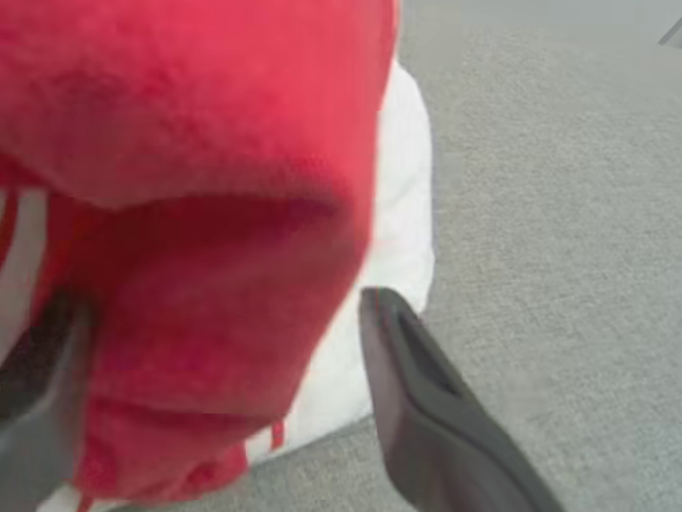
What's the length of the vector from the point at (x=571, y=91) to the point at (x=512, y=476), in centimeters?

It comes to 34.7 cm.

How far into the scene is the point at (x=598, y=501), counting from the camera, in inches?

The depth is 7.3 in.

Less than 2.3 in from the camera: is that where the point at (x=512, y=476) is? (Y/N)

N

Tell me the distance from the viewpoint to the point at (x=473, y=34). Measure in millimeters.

Somewhere near 397 mm.

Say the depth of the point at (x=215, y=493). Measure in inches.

Close to 5.8 in.

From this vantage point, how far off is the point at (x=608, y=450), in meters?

The camera is 0.202 m from the point at (x=608, y=450).

